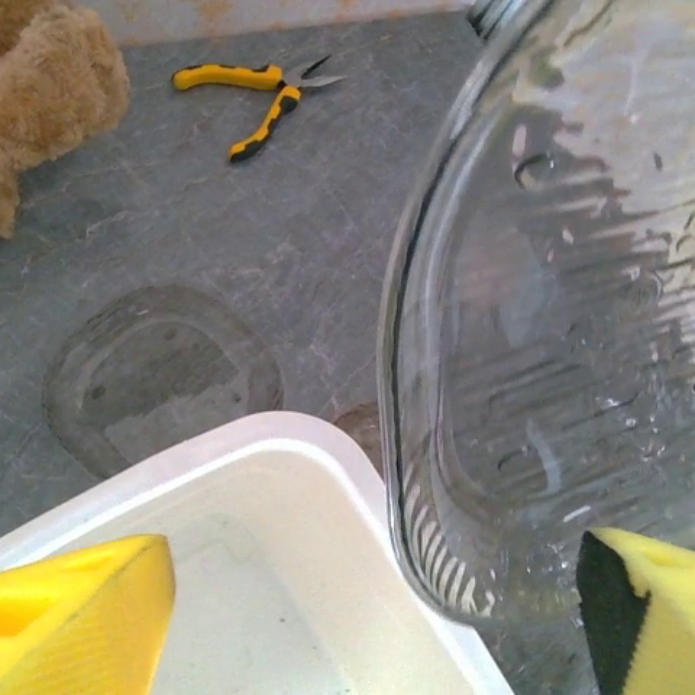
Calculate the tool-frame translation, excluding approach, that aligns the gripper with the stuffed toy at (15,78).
left by 19.7 cm, then up by 7.1 cm
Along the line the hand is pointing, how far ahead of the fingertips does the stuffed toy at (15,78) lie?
around 26.8 cm
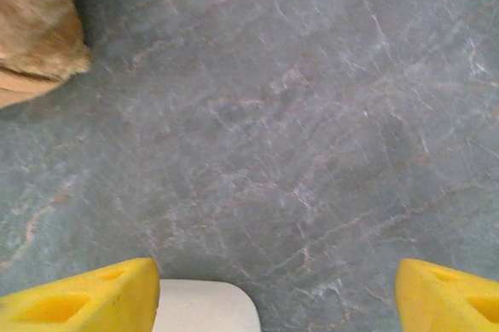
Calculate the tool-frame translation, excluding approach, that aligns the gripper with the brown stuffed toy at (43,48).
left by 18.3 cm, then up by 3.1 cm
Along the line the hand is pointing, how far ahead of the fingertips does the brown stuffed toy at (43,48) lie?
around 19.9 cm
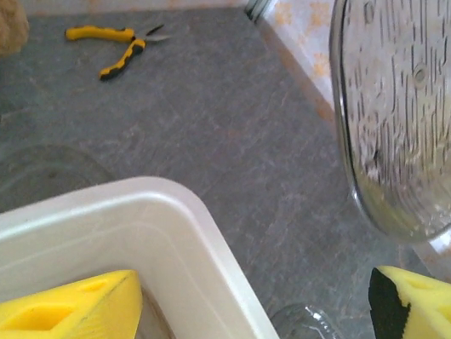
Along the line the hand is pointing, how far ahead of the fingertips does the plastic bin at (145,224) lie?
around 14.2 cm
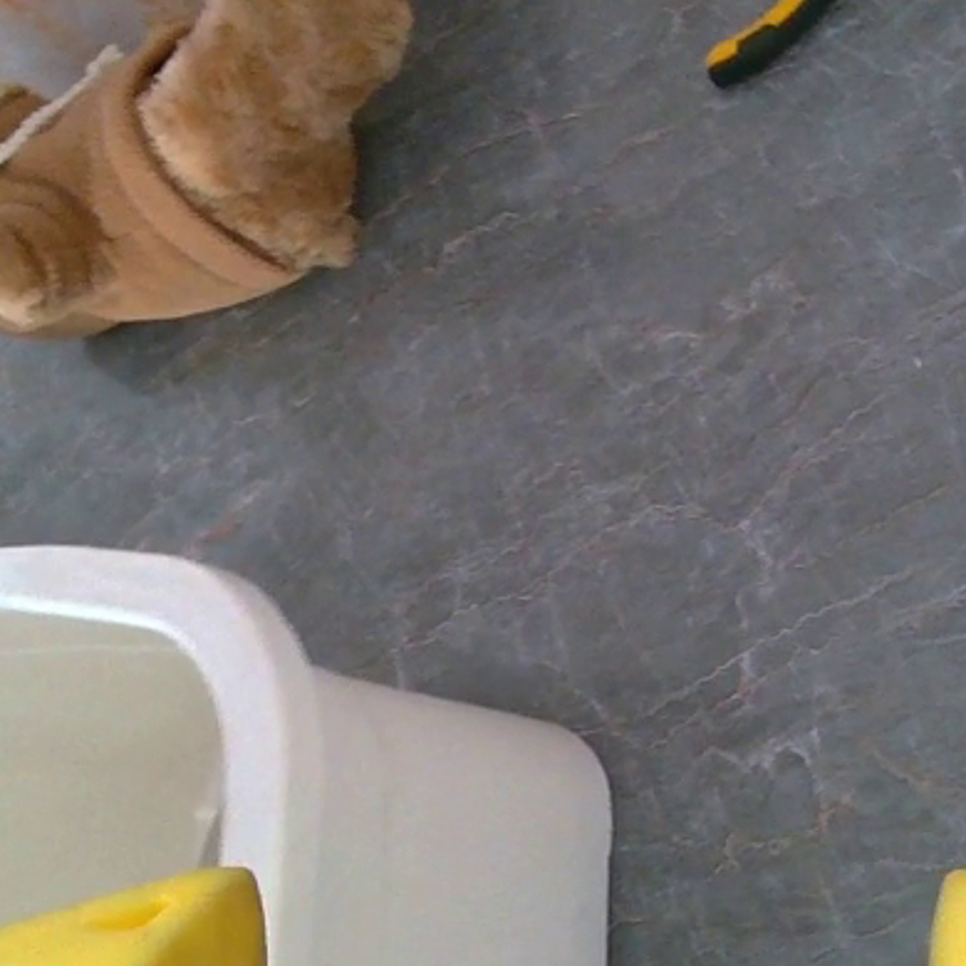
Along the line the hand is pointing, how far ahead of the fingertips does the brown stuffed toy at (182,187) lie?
around 32.1 cm
